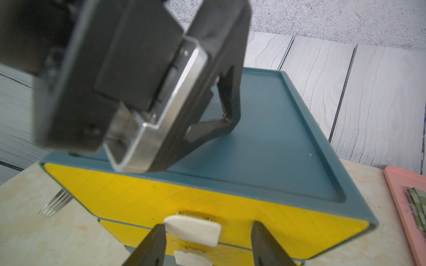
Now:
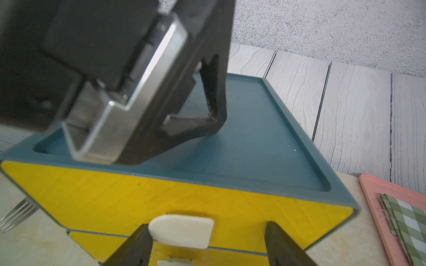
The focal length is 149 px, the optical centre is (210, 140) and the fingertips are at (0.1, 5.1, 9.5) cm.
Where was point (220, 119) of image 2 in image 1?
[234, 120]
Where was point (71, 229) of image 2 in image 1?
[100, 217]
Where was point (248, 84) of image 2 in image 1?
[265, 78]
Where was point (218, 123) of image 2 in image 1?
[232, 123]
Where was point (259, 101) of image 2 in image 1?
[276, 96]
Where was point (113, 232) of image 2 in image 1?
[135, 223]
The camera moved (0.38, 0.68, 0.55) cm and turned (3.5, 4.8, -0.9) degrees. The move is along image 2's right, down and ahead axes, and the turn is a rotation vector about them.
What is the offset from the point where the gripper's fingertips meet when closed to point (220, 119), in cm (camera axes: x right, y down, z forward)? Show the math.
Same point in image 1: (234, 120)
Lens distortion: small
Corrected for the turn = (234, 120) rotated by (-3.5, -4.8, 0.9) degrees = (221, 130)
Disparity in y = 130 - 119 = 11 px
Pixels from centre = 130 - 140 = -10 px
Depth = (focal length * move down - pixels from centre * move ahead) / disparity = (149 * 0.68 - (-10) * 0.55) / 11 = (101.32 - (-5.5)) / 11 = 106.82 / 11 = 9.7 cm
Right of the camera = (x - centre x) * depth / focal length = (220 - 210) * 9.7 / 149 = 0.7 cm
Down from the camera = (y - centre y) * depth / focal length = (119 - 140) * 9.7 / 149 = -1.4 cm
Offset = (right, down, depth) - fingertips = (0.7, -1.4, 9.7) - (0.1, 5.1, 9.5) = (0.6, -6.5, 0.2) cm
Between the fingers? no
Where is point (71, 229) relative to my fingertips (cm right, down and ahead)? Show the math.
Same point in image 1: (100, 217)
Lens distortion: small, but non-square pixels can throw off triangulation
Depth by eye ~ 10.5 cm
Right of the camera ~ -9.8 cm
Down from the camera ~ 5.8 cm
Offset = (right, down, depth) - fingertips = (-9.8, 5.8, 10.5) - (0.1, 5.1, 9.5) = (-9.9, 0.7, 1.0) cm
Between the fingers? no
